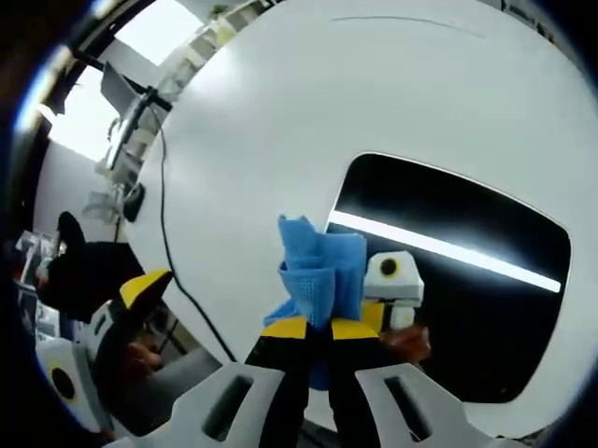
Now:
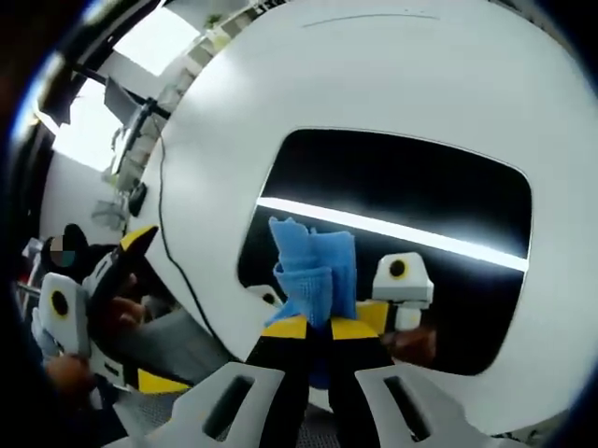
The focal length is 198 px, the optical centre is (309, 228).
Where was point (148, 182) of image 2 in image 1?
[146, 184]
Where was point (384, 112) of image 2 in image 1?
[460, 148]
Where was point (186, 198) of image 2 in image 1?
[197, 214]
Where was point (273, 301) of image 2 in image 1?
hidden
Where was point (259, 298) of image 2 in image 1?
hidden
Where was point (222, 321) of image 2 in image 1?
hidden
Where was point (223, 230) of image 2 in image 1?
[257, 269]
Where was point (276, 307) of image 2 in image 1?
hidden
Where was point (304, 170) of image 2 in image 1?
[376, 209]
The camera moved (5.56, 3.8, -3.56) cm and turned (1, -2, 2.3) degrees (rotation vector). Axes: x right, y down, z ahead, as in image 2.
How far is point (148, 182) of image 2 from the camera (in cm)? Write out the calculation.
Same point in image 1: (146, 184)
Lens distortion: too large to triangulate
Depth ≈ 38.9 cm
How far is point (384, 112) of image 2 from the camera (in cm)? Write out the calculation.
Same point in image 1: (460, 148)
Lens distortion: too large to triangulate
Depth ≈ 14.8 cm
